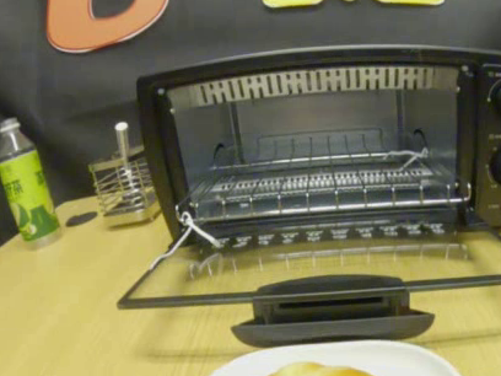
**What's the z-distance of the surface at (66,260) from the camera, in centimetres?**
That's 43.5 centimeters.

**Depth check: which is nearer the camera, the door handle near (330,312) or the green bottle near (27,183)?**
The door handle, by the look of it.

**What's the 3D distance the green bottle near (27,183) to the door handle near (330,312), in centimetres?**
It's about 45.5 centimeters.

